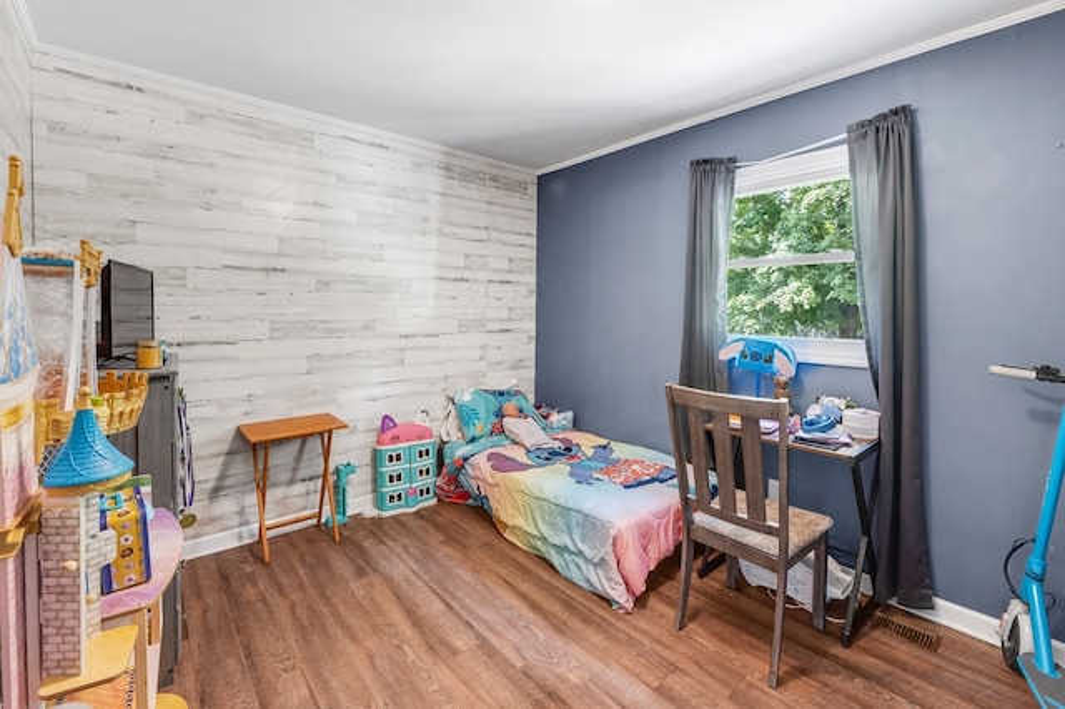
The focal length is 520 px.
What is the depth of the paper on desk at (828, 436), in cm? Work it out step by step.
Edge pixels: (794, 439), (852, 439)
Real span: about 25.8 cm
Apparent span = 852 - 794 = 58 px
Distance = focal length * real span / apparent span = 520 * 25.8 / 58 = 231.3 cm
